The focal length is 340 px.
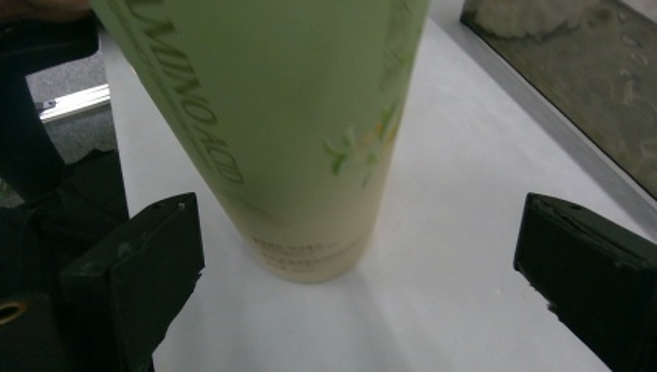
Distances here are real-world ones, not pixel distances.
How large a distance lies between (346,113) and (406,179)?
5.89 inches

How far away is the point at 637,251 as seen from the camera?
0.208ft

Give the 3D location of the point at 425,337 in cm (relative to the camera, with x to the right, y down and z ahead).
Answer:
(5.1, 7.9, 17.5)

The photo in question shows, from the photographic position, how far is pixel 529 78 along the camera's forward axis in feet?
0.847

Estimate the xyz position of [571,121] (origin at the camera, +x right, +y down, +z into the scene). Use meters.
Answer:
(0.173, -0.046, 0.238)

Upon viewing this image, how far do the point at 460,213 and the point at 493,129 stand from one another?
7.5 cm

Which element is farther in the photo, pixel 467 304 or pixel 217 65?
pixel 467 304

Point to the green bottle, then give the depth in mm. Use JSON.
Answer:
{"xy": [285, 130], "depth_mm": 81}

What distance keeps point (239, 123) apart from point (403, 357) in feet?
0.491

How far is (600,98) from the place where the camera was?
212 mm

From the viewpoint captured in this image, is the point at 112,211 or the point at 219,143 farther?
the point at 112,211

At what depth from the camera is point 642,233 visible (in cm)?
19.9

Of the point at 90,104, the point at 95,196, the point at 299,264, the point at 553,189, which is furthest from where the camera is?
the point at 90,104

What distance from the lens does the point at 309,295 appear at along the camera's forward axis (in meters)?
0.188

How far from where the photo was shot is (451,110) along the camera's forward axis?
0.252 metres

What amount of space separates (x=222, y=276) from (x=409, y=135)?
156 millimetres

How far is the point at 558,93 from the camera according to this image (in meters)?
0.239

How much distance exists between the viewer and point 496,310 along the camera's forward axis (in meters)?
0.180
